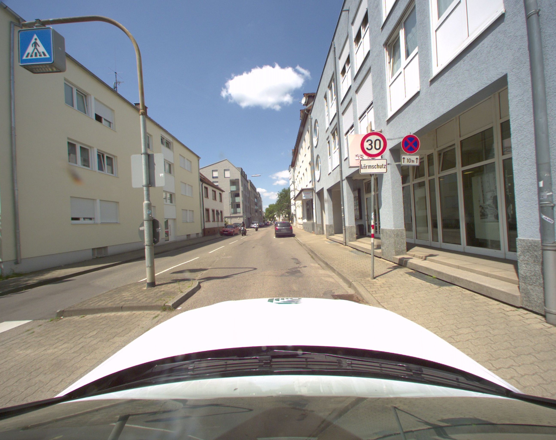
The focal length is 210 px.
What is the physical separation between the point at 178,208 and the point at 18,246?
40.7 ft

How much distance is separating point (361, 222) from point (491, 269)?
8.90 meters

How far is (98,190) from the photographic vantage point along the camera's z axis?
443 inches

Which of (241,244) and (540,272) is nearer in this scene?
(540,272)

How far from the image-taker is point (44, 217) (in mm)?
8635

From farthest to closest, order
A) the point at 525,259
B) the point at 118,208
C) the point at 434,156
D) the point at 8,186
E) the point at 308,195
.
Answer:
the point at 308,195 → the point at 118,208 → the point at 8,186 → the point at 434,156 → the point at 525,259

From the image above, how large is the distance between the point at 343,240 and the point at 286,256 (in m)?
3.37

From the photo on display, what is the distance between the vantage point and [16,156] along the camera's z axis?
7.73 metres

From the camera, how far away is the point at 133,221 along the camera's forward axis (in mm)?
13881

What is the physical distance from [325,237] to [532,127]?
44.3ft

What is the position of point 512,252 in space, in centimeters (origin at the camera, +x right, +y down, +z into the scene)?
(337, 49, 305)

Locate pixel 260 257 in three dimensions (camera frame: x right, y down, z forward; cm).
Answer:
(-91, 164, 887)

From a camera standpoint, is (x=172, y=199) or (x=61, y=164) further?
(x=172, y=199)

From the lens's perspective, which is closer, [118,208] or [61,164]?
[61,164]

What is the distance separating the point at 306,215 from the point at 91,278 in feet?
66.1

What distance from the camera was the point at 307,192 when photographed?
62.2ft

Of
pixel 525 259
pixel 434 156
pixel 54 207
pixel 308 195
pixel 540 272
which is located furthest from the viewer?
pixel 308 195

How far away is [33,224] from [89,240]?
251 cm

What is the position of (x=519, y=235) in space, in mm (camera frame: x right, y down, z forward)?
(3371, 230, 2949)

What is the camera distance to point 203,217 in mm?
25919

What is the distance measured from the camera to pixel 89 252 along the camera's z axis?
34.6 ft

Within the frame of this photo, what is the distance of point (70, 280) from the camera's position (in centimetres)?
670

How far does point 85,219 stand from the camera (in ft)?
36.0
